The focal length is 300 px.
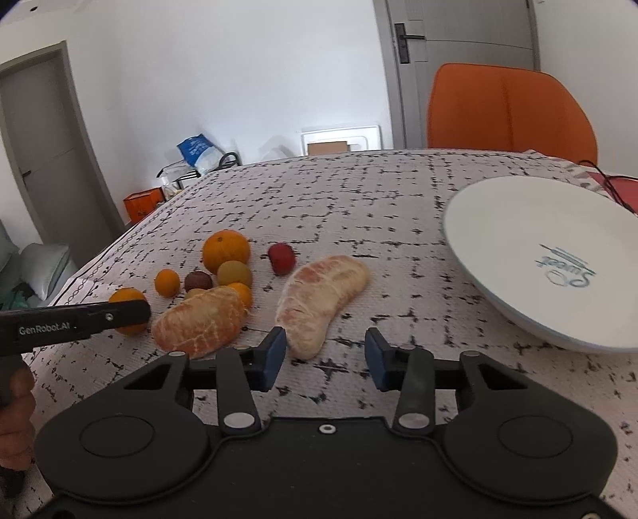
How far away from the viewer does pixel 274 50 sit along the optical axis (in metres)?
1.374

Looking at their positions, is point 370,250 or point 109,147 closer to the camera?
point 370,250

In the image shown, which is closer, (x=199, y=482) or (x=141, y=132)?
(x=199, y=482)

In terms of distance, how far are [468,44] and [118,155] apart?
2.749 meters

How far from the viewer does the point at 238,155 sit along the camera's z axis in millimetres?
1858

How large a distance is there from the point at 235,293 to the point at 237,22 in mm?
1884

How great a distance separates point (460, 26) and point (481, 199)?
1.531 m

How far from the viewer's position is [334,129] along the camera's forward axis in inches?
63.14

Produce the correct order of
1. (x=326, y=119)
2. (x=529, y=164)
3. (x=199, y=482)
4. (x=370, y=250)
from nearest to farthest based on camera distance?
(x=199, y=482)
(x=370, y=250)
(x=529, y=164)
(x=326, y=119)

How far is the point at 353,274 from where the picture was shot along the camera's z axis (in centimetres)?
20.4

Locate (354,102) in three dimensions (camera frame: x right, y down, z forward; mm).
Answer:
(149, -899, 1484)

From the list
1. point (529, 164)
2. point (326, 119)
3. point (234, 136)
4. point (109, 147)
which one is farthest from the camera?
point (109, 147)

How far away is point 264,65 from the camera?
144.4 centimetres

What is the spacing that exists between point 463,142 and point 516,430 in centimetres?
66.8

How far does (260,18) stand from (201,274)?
177.3 centimetres

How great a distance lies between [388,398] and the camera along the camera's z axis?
13.9 cm

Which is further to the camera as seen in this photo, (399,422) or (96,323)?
(96,323)

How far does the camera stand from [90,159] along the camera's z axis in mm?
1844

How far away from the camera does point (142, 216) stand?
2174 millimetres

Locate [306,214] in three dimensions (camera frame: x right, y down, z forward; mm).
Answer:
(-22, -51, 306)

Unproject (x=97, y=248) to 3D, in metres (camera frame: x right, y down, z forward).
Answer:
(-2.064, -0.138, 2.091)

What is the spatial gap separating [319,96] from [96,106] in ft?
6.698

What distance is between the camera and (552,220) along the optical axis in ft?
0.701
